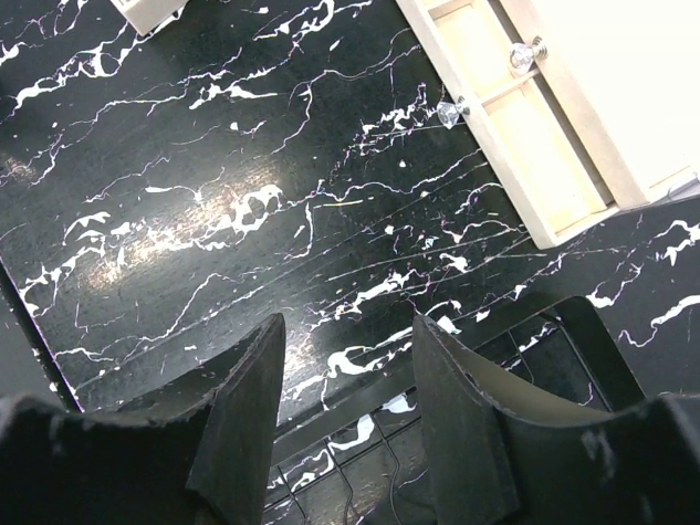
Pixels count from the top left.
Q: distance between pixel x=81, y=335 and pixel x=442, y=343? In cm, please. -> 29.7 cm
At what distance from the camera does pixel x=264, y=284 appear? In cm, please. -> 31.2 cm
the depth at pixel x=660, y=207? In cm, please. -> 31.3 cm
